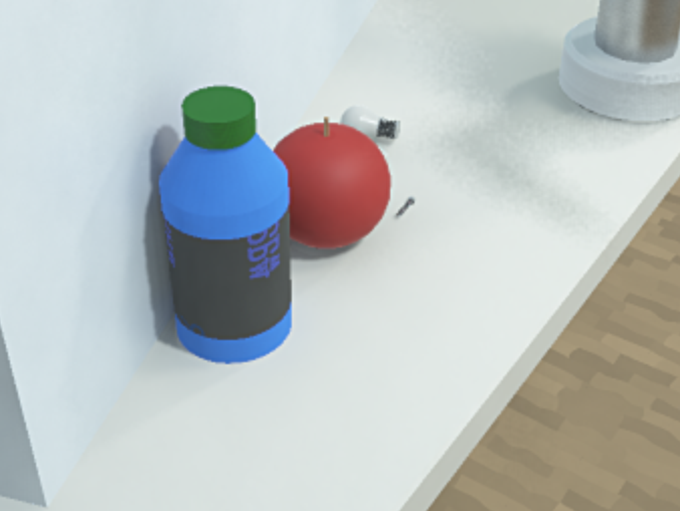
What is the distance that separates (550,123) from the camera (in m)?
0.65

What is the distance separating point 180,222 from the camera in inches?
17.55

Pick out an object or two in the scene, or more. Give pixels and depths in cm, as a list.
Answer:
- bottle (226,232): 44.2 cm

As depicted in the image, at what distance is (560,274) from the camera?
0.54 metres

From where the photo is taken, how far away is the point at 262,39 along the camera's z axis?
0.56m

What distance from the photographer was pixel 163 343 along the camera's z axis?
50.1 cm
